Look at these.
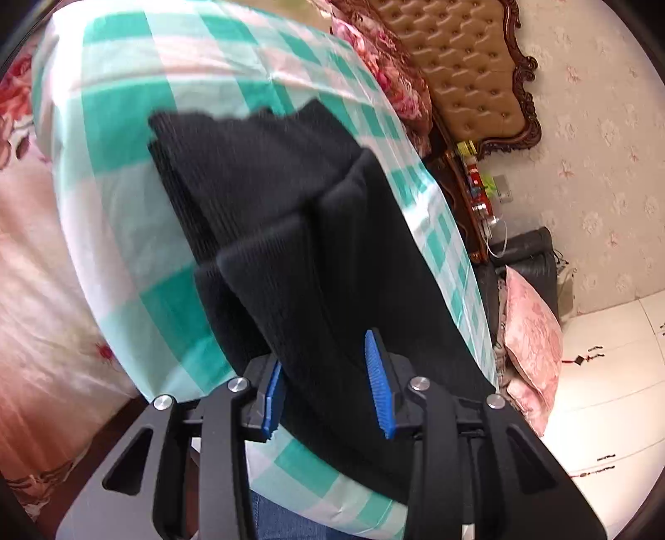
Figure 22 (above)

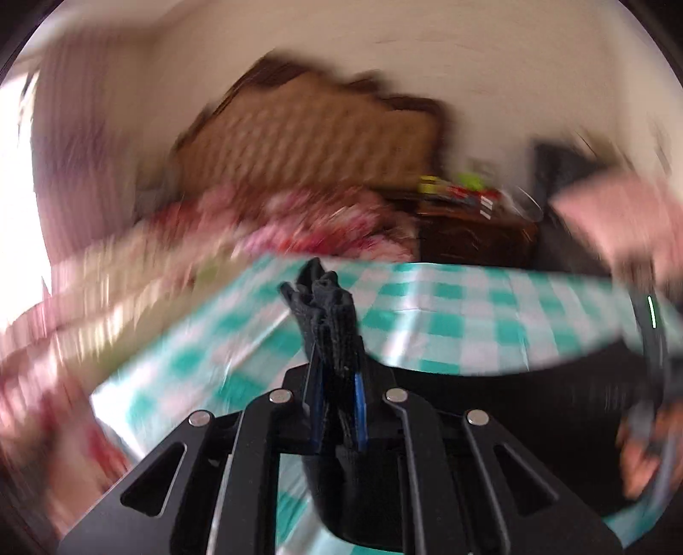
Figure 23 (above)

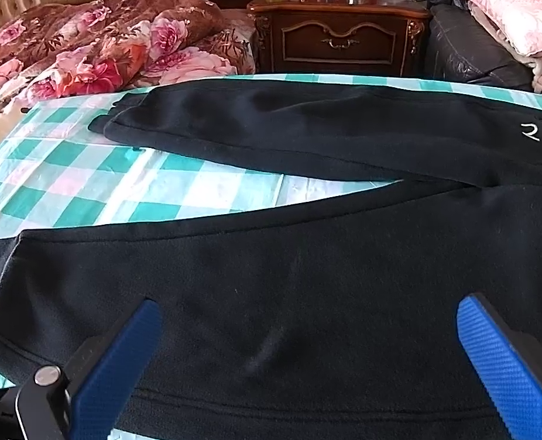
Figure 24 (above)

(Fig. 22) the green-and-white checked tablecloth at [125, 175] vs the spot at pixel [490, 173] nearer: the green-and-white checked tablecloth at [125, 175]
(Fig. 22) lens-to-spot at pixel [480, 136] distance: 107cm
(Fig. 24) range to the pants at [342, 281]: 30cm
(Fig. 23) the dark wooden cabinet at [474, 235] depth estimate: 103cm
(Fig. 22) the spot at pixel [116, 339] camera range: 8cm
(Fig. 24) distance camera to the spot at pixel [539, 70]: 60cm
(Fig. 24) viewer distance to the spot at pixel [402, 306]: 28cm
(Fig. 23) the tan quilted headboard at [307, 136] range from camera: 142cm
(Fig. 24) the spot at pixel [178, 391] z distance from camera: 25cm
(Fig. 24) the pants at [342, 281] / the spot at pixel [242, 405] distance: 13cm
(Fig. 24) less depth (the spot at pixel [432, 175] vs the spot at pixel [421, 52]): the spot at pixel [432, 175]
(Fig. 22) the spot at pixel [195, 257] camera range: 11cm
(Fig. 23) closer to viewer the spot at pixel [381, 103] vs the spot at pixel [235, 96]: the spot at pixel [381, 103]
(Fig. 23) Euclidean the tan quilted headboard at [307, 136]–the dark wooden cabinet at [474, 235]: 110cm
